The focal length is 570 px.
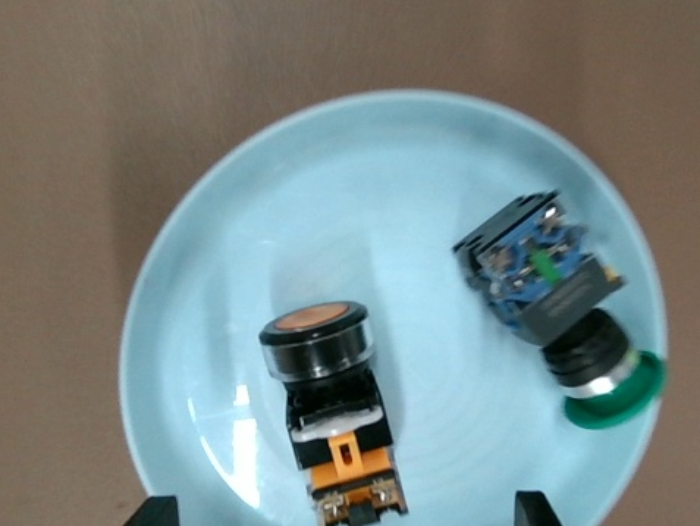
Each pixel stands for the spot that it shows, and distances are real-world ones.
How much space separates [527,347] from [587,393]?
0.029 metres

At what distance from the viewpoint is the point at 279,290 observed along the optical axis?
19.6 centimetres

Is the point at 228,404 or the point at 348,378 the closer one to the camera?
the point at 348,378

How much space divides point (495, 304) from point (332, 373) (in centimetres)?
6.0

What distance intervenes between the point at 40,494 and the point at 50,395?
0.036 metres

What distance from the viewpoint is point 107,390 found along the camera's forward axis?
7.76 inches

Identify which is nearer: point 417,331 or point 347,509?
point 347,509

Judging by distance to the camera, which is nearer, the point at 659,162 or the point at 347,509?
the point at 347,509

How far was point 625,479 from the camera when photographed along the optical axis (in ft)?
0.657

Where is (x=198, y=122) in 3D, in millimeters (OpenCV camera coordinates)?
(-49, -45, 189)

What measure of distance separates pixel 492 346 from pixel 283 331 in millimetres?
80

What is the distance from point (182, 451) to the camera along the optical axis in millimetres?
195

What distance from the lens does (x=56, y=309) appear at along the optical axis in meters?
0.192

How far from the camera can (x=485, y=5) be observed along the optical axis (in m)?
0.194

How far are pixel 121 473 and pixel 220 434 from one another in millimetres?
38

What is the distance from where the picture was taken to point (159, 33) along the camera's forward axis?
18.5 centimetres

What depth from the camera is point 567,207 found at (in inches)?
7.57

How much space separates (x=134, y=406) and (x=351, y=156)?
0.105 meters

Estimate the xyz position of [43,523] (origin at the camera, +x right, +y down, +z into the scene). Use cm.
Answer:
(-10.7, 9.1, 20.0)

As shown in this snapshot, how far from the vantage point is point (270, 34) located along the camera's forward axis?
0.188 metres

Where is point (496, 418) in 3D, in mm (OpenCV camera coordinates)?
(56, 59, 211)
